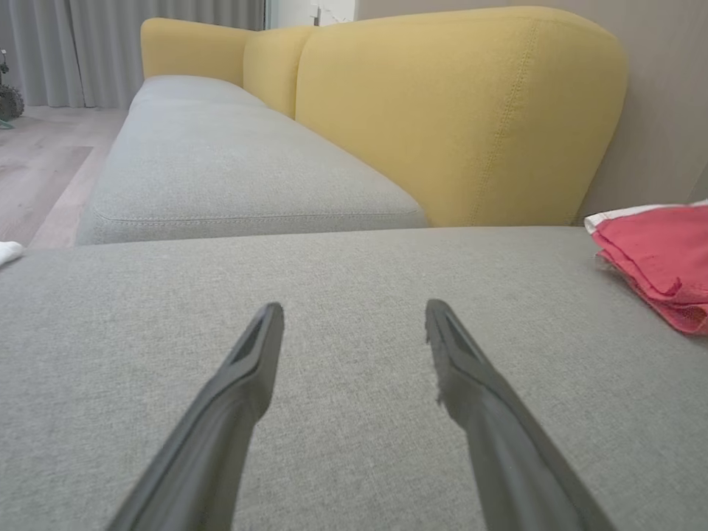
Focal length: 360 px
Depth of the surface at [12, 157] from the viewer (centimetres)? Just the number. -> 160.1
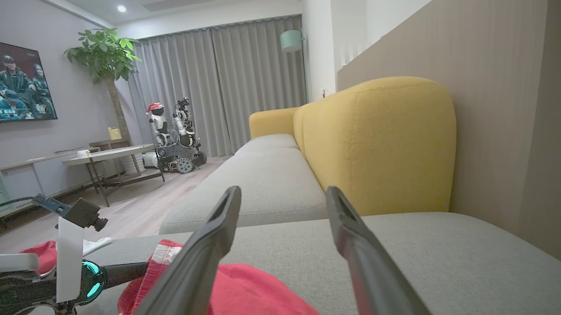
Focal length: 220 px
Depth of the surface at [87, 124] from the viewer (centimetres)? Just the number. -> 272.4
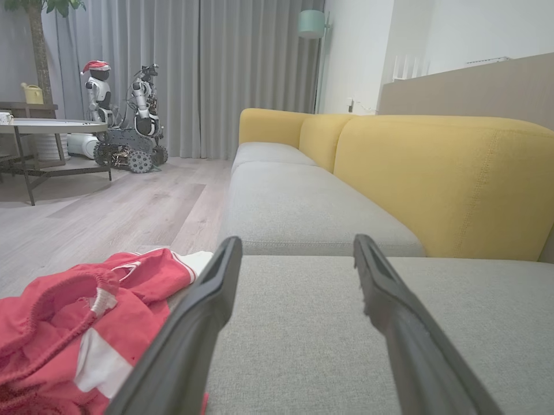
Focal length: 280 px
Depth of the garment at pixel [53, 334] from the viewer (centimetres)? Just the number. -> 23.0
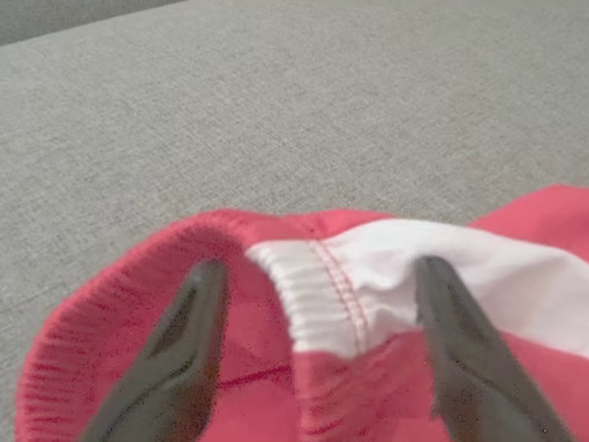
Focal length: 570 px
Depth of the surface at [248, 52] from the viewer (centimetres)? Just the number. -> 28.6
